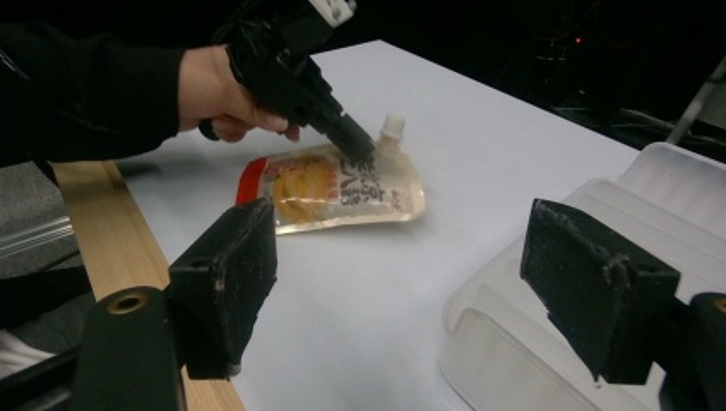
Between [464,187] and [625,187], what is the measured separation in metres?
0.135

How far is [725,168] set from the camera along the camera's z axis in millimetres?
258

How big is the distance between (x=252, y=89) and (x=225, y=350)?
24.6 centimetres

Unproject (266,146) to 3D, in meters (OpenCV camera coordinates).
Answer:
(-0.109, -0.067, 0.424)

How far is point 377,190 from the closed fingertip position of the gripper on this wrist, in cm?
20.9

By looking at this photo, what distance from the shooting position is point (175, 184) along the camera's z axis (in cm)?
36.7

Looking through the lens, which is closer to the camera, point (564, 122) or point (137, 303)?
point (137, 303)

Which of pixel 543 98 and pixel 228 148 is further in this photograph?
pixel 543 98

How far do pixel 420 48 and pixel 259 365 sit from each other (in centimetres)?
169.0

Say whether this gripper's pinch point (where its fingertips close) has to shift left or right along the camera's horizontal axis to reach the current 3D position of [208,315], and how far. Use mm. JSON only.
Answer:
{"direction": "left", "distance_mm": 36}

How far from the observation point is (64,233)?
3.634 feet

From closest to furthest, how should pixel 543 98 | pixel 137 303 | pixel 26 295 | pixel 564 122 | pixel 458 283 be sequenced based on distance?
pixel 137 303, pixel 458 283, pixel 26 295, pixel 564 122, pixel 543 98

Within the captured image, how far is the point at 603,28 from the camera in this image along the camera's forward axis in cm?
178.2

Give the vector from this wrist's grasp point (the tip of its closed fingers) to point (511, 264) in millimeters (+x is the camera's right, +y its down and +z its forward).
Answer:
(85, 31, 123)

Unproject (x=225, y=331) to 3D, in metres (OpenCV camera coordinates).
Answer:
(-0.025, 0.023, 0.068)

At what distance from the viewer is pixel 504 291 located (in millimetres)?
233

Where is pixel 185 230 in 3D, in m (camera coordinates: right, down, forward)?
(-0.151, 0.022, 0.318)

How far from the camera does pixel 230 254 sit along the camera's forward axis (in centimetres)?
7.0

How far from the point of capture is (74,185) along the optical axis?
38.7cm

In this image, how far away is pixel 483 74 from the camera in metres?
1.680

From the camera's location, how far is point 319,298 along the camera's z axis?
27.1cm

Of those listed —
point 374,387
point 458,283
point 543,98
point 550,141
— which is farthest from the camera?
point 543,98

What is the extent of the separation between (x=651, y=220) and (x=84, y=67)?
423mm

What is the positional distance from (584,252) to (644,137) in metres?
2.140

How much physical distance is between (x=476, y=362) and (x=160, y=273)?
0.841ft

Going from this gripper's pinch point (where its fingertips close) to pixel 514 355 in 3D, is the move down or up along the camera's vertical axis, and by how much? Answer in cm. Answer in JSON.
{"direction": "down", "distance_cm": 5.8}

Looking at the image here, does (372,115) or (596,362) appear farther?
(372,115)
